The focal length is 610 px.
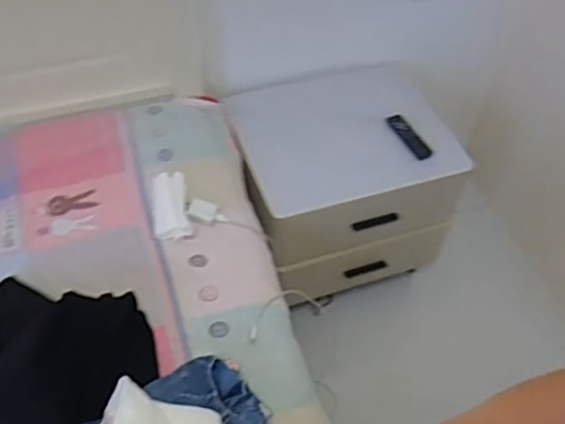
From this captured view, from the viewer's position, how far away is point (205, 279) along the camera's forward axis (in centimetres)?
113.7

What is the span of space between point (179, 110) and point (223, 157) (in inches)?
6.58

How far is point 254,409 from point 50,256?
49.9 centimetres

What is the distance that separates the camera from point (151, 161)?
1310 millimetres

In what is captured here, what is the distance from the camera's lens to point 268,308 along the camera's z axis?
110.8 cm

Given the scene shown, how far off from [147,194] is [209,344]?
1.211 ft

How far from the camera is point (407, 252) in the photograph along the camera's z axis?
1.64 metres

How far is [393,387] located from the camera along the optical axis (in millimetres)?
1670

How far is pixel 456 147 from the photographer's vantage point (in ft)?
4.99

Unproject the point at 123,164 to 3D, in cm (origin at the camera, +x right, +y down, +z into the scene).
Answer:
(-33.7, -10.1, 128.7)

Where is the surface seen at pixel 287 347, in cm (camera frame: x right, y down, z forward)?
(0.8, 23.6, 107.0)

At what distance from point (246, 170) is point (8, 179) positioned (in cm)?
51.0

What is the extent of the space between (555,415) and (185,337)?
747mm

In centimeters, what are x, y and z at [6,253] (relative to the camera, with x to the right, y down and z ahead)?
(-53.2, 8.0, 116.4)

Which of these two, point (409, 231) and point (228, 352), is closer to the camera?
point (228, 352)

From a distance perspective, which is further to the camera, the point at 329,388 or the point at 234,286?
the point at 329,388

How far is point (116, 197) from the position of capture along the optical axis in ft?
4.08

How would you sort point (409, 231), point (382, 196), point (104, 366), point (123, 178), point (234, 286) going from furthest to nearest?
point (409, 231) → point (382, 196) → point (123, 178) → point (234, 286) → point (104, 366)

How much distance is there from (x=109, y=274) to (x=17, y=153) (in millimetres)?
394

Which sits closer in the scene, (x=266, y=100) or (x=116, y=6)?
(x=116, y=6)

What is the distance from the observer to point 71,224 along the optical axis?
120.5 centimetres

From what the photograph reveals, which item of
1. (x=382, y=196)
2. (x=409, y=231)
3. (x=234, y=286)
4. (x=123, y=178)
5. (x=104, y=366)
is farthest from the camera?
(x=409, y=231)

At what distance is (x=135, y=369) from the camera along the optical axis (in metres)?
0.98
